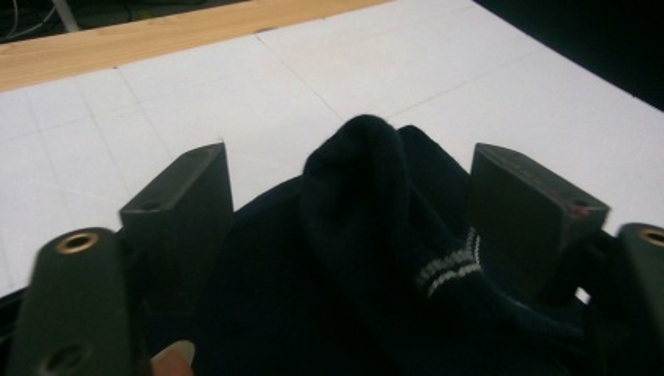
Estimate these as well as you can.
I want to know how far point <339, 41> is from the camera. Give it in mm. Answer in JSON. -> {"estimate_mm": 332}
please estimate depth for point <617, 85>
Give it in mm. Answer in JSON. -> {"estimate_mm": 376}
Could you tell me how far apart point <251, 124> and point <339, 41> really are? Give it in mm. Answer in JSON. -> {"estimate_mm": 145}
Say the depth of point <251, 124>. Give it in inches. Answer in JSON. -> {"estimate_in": 9.7}
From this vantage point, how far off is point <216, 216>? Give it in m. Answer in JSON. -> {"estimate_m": 0.096}
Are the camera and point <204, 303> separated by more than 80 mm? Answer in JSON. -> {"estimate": true}
